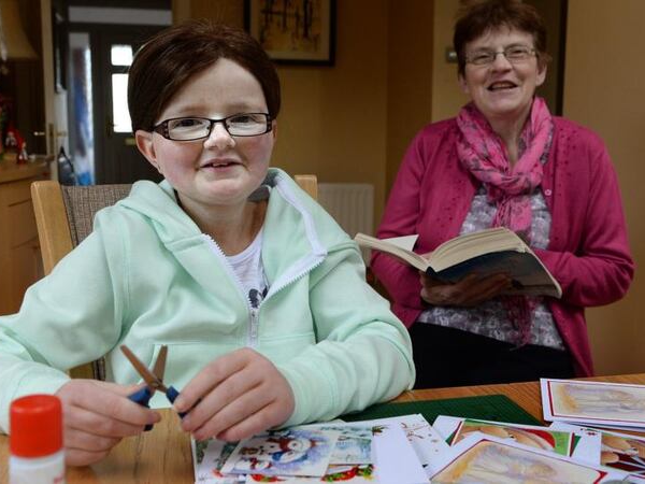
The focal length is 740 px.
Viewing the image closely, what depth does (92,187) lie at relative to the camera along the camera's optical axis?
1278 millimetres

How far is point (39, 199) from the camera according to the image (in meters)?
1.15

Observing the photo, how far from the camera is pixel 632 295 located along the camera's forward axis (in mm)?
2333

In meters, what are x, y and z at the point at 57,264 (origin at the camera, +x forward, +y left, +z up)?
(1.05, 0.37, -0.03)

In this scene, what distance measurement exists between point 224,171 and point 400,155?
137 inches

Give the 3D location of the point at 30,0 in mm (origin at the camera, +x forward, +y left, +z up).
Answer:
(3986, 1557, 1287)

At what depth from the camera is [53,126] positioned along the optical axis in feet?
12.6

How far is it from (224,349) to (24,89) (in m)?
3.83

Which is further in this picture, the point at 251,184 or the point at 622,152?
the point at 622,152

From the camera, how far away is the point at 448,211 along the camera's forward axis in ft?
5.43

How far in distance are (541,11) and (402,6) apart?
2.71 ft

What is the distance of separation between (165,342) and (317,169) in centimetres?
371

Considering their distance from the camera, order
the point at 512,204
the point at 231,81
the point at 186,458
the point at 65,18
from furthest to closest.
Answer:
the point at 65,18 > the point at 512,204 > the point at 231,81 > the point at 186,458

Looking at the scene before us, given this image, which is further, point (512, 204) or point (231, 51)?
point (512, 204)

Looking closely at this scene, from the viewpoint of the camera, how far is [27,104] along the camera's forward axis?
428cm

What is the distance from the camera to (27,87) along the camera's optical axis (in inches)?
169

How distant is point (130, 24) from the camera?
762 cm

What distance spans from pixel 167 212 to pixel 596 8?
206cm

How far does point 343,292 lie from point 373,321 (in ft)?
0.20

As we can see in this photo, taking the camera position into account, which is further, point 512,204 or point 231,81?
point 512,204

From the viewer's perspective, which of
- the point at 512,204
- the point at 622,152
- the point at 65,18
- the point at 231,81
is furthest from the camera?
the point at 65,18

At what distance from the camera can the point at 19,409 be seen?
0.45 m

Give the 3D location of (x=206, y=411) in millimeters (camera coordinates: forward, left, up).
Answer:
(719, 111, -163)
